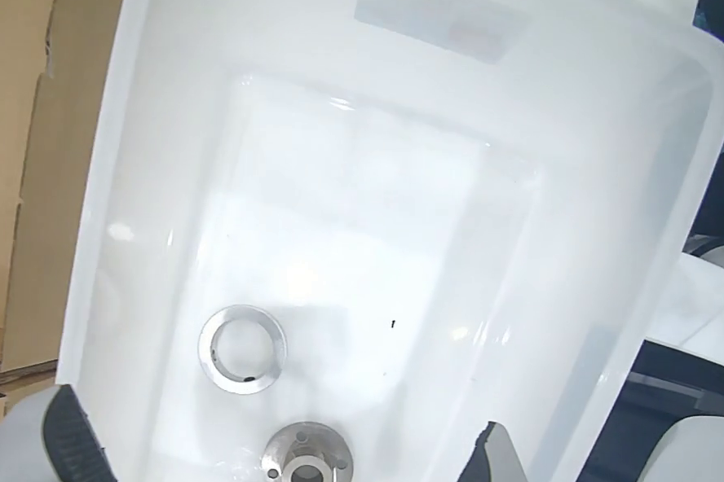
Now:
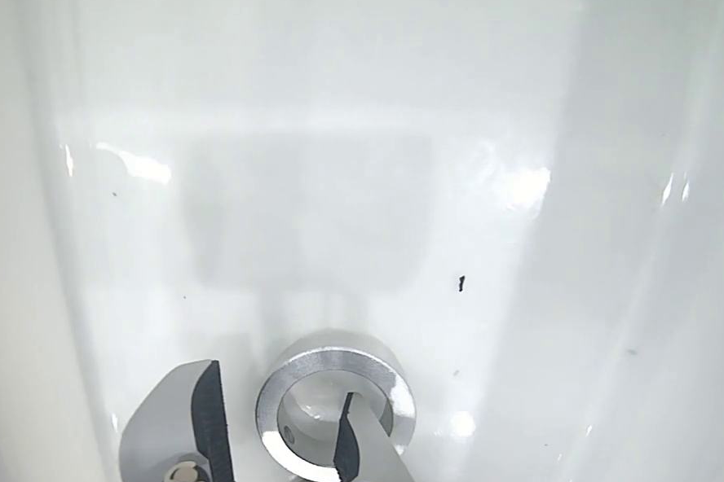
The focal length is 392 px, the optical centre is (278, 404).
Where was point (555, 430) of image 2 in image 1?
[434, 420]
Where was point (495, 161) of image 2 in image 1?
[415, 269]
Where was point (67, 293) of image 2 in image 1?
[178, 278]
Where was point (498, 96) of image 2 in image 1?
[420, 241]
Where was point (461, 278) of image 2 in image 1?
[393, 321]
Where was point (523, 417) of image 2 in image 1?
[418, 408]
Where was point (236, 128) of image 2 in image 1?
[300, 223]
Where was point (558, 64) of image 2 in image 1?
[449, 234]
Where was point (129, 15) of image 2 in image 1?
[264, 159]
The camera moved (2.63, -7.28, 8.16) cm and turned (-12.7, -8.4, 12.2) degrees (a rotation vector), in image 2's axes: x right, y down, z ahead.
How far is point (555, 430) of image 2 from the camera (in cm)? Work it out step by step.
Same point in image 1: (434, 420)
Lens distortion: too large to triangulate
Estimated depth ≈ 13.2 cm
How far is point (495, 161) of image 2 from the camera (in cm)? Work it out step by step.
Same point in image 1: (415, 269)
Lens distortion: too large to triangulate
Estimated depth ≈ 9.9 cm
